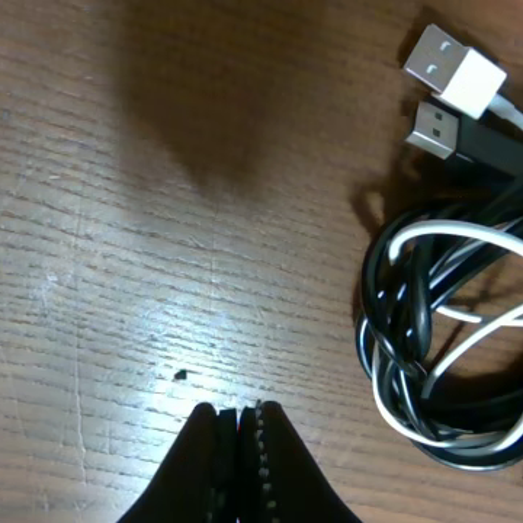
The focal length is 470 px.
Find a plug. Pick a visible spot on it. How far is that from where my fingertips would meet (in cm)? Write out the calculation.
Where the fingertips would meet: pixel (234, 428), depth ~ 9.5 cm
Plug: pixel (446, 64), depth ~ 11.8 cm
Ahead = object depth - fingertip depth = 11.8 - 9.5 = 2.3 cm
Right of the fingertips ~ 5.3 cm
Down from the fingertips ~ -8.3 cm
Total distance = sqrt(ahead**2 + right**2 + down**2) = sqrt(2.3**2 + 5.3**2 + (-8.3)**2) = 10.1 cm
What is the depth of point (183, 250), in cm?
13.6
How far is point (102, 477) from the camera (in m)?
0.164
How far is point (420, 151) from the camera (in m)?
0.131
